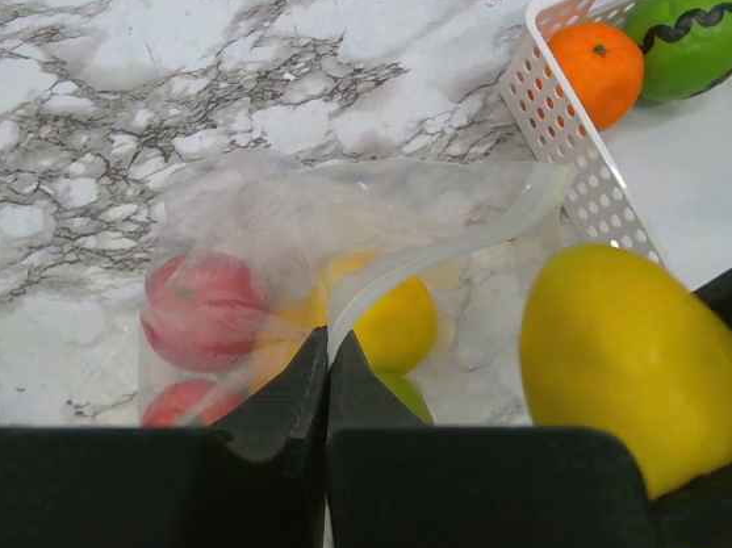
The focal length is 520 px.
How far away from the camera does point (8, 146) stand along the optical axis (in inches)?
14.19

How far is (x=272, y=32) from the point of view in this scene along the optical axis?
39.3 centimetres

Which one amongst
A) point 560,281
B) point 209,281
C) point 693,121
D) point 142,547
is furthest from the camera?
point 693,121

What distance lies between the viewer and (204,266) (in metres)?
0.325

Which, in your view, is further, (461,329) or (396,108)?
(396,108)

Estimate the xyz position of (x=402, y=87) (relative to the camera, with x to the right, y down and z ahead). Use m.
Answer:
(0.028, -0.143, 0.395)

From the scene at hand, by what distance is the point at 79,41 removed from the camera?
1.242 ft

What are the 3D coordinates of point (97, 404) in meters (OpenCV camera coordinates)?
(-0.178, 0.086, 0.337)

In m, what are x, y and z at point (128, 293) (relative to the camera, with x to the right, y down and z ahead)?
(-0.164, 0.014, 0.351)

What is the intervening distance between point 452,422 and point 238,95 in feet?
0.930

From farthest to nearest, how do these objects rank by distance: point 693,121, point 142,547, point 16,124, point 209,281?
point 693,121 > point 16,124 > point 209,281 > point 142,547

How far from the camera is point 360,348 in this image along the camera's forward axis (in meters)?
0.124

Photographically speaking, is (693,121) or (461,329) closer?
(461,329)

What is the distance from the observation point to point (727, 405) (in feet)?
0.329

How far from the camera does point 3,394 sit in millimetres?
332

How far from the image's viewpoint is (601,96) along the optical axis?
0.333 meters

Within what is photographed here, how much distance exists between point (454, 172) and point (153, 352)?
24.4 cm

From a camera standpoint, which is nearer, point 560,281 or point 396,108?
point 560,281

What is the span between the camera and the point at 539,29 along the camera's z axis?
0.338 meters

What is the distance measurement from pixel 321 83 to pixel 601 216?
0.222 m

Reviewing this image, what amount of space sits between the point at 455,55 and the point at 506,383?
25.3cm

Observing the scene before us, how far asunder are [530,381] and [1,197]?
14.98 inches

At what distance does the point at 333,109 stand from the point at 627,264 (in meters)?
0.306
